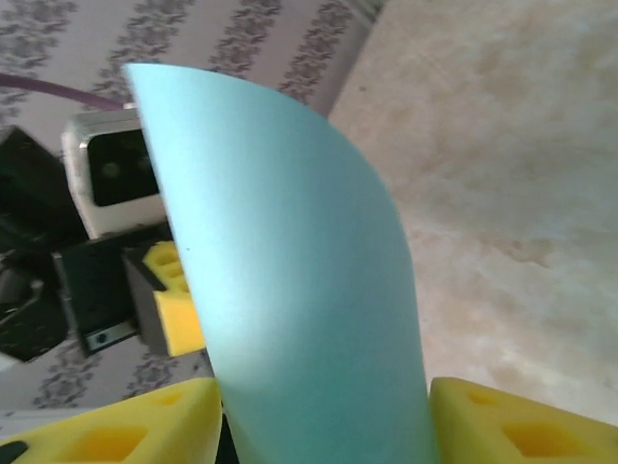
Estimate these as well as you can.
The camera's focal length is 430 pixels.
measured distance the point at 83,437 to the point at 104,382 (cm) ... 79.8
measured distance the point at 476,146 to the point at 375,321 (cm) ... 46.4
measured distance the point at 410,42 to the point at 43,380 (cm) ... 83.8
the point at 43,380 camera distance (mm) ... 717
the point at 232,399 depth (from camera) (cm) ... 8.3
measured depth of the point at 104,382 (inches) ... 29.8
